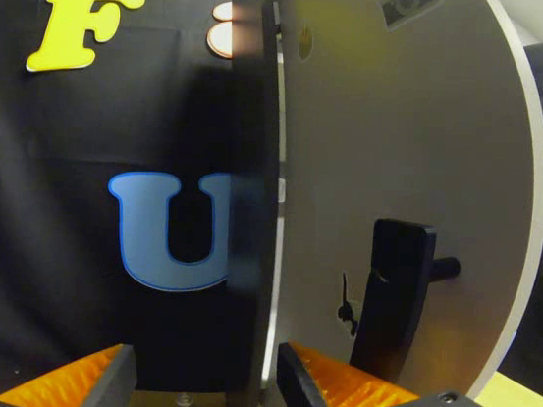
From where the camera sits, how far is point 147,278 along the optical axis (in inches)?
24.94

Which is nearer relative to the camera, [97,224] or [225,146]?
[97,224]

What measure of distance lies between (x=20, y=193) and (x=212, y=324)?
56.9 cm

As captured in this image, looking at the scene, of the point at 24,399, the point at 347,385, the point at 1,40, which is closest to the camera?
the point at 24,399

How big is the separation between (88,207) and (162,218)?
0.543 ft

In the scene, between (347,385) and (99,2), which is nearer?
(347,385)

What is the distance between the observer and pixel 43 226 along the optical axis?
0.550 meters

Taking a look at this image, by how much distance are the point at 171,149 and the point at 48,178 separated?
28.8 cm

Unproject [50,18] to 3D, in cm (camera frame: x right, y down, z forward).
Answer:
(-54.0, -56.4, 52.6)

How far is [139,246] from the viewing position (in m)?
0.627

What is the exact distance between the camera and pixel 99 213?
59.6 centimetres

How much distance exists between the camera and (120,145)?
60.7cm

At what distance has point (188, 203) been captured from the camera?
664mm

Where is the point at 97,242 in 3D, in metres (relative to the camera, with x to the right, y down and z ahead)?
(-0.370, 0.099, 0.595)

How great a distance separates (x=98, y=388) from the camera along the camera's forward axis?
84 millimetres

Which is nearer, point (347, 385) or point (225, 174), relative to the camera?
point (347, 385)

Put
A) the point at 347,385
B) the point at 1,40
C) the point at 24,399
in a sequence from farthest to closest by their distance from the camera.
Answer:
1. the point at 1,40
2. the point at 347,385
3. the point at 24,399

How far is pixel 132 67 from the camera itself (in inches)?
24.03

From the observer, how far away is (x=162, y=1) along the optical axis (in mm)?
634

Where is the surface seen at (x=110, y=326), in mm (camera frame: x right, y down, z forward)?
(-357, 329, 604)

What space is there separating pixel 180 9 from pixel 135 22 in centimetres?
12.7

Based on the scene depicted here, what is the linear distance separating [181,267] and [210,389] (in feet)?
1.360

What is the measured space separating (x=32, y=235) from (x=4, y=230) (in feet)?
0.253
